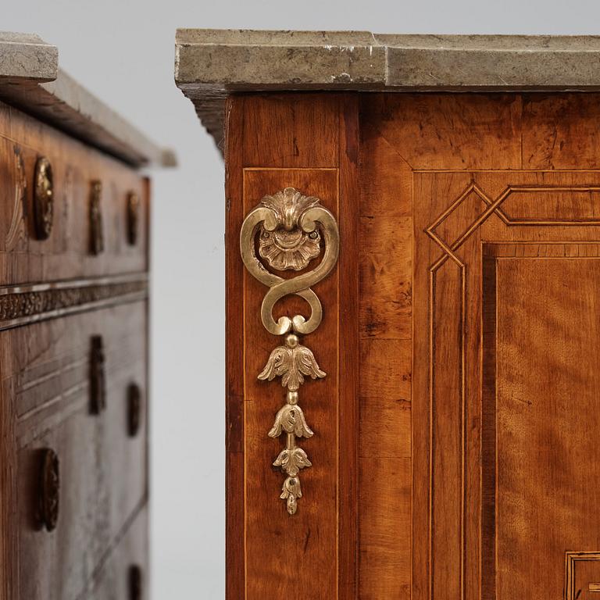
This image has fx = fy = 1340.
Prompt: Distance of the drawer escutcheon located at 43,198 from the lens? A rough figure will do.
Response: 119 centimetres.

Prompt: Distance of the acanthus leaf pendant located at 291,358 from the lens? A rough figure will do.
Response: 91 centimetres.

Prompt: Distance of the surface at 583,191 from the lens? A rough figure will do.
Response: 93 centimetres.

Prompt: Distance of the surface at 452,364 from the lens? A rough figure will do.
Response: 93 centimetres.

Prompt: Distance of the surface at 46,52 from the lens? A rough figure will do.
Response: 97 centimetres.

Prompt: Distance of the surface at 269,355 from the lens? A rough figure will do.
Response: 92 centimetres.

